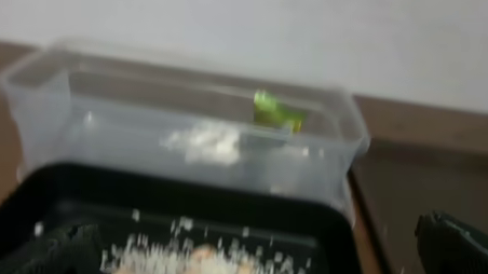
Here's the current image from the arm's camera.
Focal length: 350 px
Would moving the gripper 30 cm in its pointing direction leave it still before the shallow black rectangular plastic tray @ [70, 194]? True or false?

false

Sideways distance, fingertips to the shallow black rectangular plastic tray @ [70, 194]? No need to be exact.

17 cm to the left

